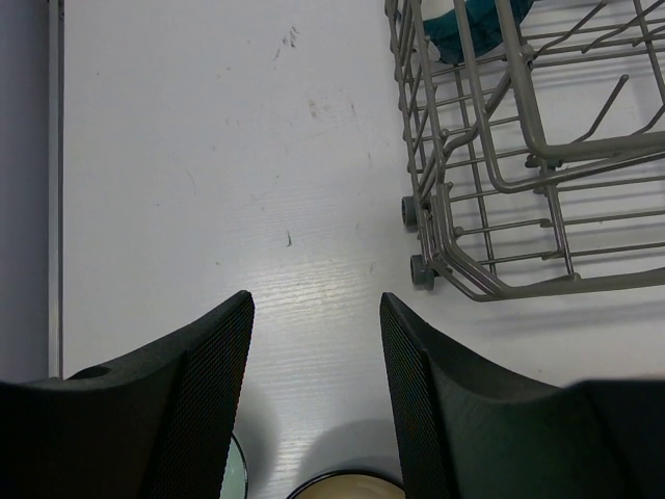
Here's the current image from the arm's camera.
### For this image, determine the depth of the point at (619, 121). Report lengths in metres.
It's 0.374 metres away.

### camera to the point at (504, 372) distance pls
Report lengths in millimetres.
Estimated at 78 millimetres.

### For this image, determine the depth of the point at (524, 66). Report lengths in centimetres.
It's roughly 13.7 centimetres from the lens.

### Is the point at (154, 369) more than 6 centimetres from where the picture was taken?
yes

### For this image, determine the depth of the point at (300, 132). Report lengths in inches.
That's 15.7 inches.

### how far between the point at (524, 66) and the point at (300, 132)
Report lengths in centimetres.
Around 28.4 centimetres, point to point.

